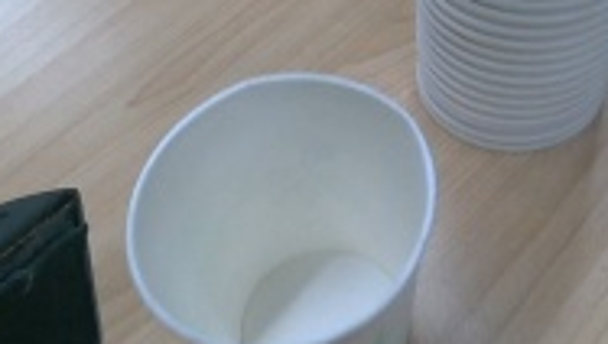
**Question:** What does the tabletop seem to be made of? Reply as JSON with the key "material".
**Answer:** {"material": "wood or wood-look laminate"}

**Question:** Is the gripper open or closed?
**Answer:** No gripper can be clearly made out in the photo, so I can't tell.

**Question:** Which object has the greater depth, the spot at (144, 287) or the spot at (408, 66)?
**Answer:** Seen from the camera, of the spot at (144, 287) and the spot at (408, 66) the further one is the spot at (408, 66).

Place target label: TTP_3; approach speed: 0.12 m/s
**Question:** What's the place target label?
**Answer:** The place target label is TTP_3.

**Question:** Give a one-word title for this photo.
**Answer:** Cups

